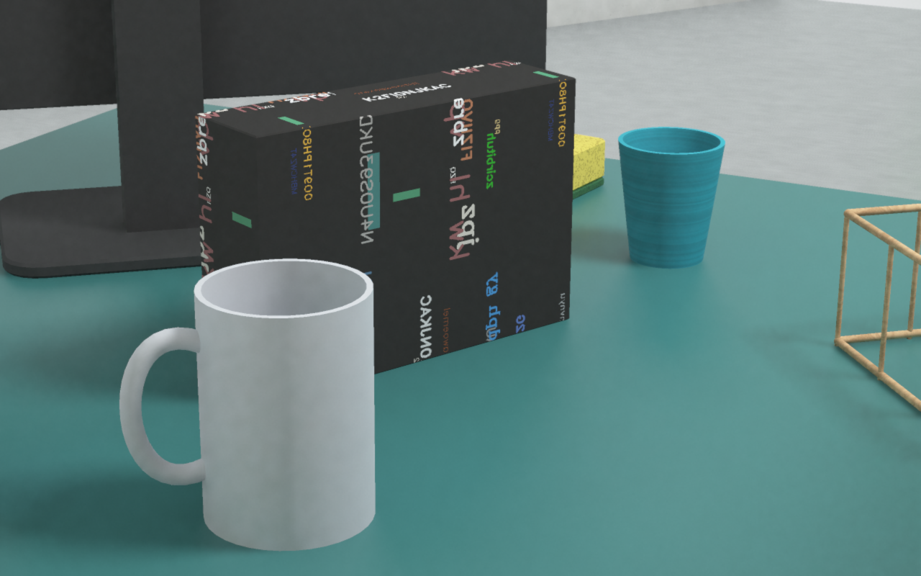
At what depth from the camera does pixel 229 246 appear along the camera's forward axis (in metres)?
1.013

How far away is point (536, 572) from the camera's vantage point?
2.768ft

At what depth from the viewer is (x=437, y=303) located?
1078 mm

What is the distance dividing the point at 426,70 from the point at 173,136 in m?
0.183

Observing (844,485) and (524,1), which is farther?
(524,1)

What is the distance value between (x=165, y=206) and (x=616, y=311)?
32.1cm

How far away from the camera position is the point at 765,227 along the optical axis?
1.326m

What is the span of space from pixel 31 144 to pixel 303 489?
0.752 m

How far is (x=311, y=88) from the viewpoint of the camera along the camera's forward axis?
130.1 cm

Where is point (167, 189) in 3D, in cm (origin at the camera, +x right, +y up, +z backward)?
(-19.6, 6.6, -127.0)

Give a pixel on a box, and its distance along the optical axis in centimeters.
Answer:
(407, 199), 104.4 centimeters

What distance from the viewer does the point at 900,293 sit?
1198 millimetres

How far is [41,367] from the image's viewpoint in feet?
3.511

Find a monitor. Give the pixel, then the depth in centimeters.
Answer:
[193,66], 124.8 centimeters

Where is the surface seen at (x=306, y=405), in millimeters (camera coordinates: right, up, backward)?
(-68, -52, -840)

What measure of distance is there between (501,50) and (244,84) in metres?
0.182

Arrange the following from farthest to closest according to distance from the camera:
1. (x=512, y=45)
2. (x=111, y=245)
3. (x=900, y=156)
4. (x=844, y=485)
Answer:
(x=900, y=156)
(x=512, y=45)
(x=111, y=245)
(x=844, y=485)

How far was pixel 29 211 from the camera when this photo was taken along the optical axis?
1317 mm

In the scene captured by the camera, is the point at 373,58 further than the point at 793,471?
Yes
